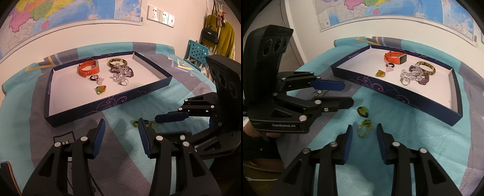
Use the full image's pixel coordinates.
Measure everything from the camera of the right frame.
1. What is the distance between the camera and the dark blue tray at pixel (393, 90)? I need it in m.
Approx. 0.142m.
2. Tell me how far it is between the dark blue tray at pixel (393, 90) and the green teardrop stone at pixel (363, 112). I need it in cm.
Approx. 6.0cm.
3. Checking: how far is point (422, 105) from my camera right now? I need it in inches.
Approx. 4.8in.
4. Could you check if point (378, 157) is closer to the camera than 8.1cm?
No.
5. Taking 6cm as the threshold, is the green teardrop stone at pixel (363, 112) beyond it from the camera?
Yes.
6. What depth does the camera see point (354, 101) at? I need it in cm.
Approx. 16.7cm.
